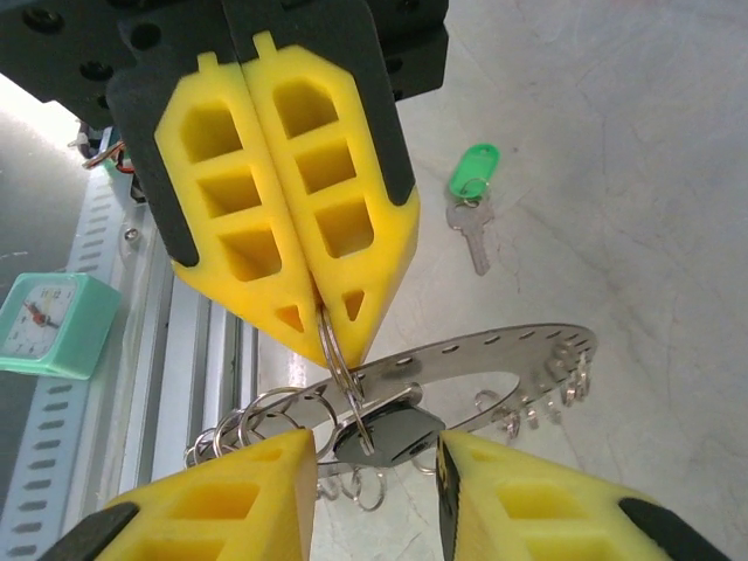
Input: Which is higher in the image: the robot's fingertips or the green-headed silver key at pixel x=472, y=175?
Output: The green-headed silver key at pixel x=472, y=175.
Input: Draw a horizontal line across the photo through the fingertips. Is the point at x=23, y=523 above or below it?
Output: Below.
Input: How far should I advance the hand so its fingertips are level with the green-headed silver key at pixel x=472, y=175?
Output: 0.220 m.
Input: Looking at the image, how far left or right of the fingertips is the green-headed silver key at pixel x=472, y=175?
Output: 0.063 m to the right.
